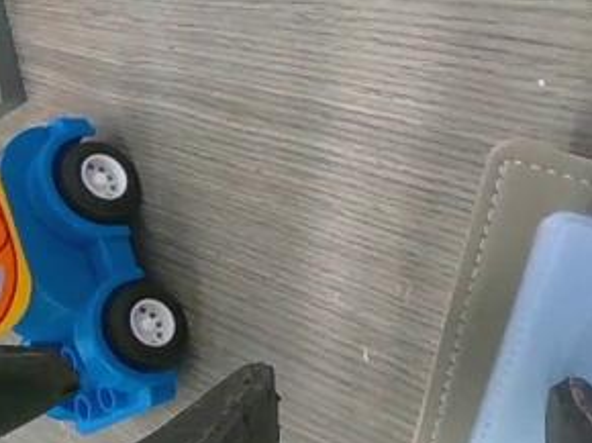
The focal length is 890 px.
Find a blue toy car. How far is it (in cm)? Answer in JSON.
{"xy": [107, 317], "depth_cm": 26.3}
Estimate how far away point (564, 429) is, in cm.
12.8
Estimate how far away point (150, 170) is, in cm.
27.9
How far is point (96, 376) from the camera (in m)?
0.265
